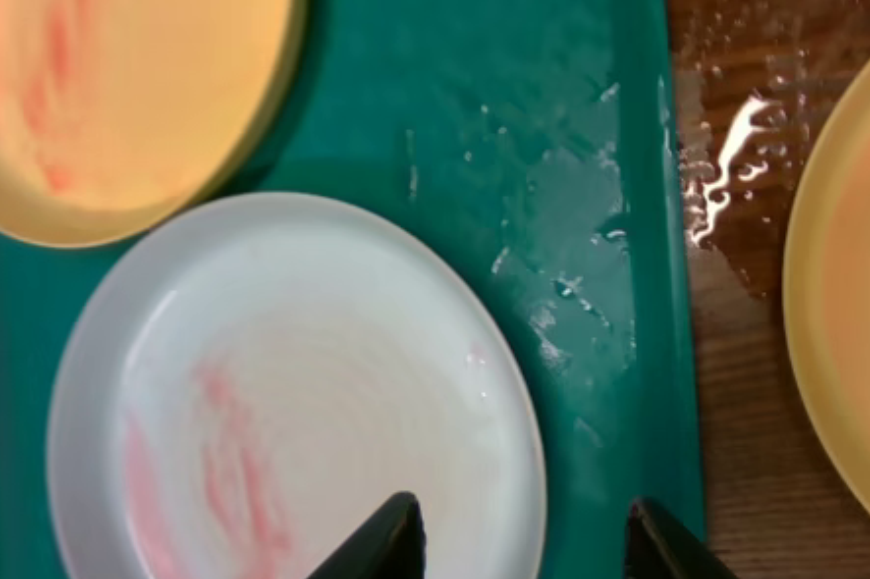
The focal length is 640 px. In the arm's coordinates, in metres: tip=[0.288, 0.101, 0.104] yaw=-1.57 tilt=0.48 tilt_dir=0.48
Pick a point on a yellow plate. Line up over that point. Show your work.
Yellow plate: at (101, 53)
Spot straight below the gripper: (602, 405)
Gap right in the picture ≈ -0.197 m
Gap up in the picture ≈ 0.128 m
Picture right, in the arm's axes = (cos(yaw), sin(yaw)) = (cos(-1.57), sin(-1.57)) = (0.001, -1.000)
Picture up, in the arm's axes = (-sin(yaw), cos(yaw)) = (1.000, 0.001)
Move = gap right · picture right + gap up · picture up = -0.197 · (0.001, -1.000) + 0.128 · (1.000, 0.001) = (0.128, 0.197) m
New position = tip + move = (0.288, 0.101) + (0.128, 0.197) = (0.416, 0.298) m
Length of the move = √(0.128² + 0.197²) = 0.235 m
Lined up already (within 0.02 m)? 0.235 ≥ 0.02, so no
